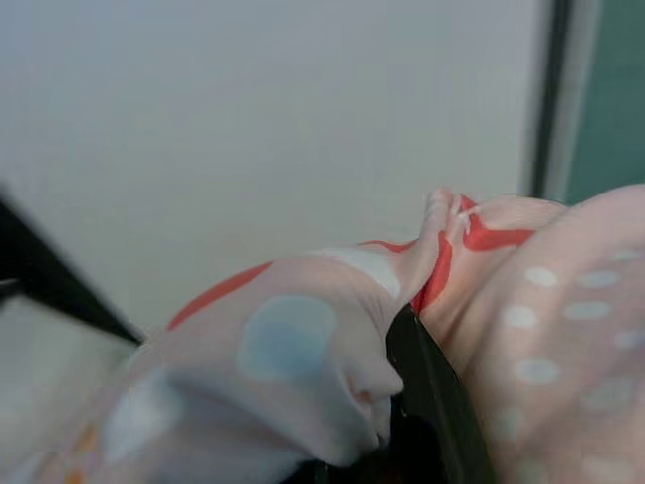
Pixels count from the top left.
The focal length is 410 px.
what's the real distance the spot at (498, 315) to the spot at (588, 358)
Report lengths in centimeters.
Just about 1.7 centimeters.

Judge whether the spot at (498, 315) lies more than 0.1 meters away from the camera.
No.

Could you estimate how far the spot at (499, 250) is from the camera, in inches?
I'd estimate 4.1 inches.

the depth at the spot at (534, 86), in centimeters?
Its depth is about 66.3 centimeters.

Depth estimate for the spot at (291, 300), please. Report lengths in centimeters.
Depth: 7.1 centimeters.

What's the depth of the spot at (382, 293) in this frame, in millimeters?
Its depth is about 83 millimeters.

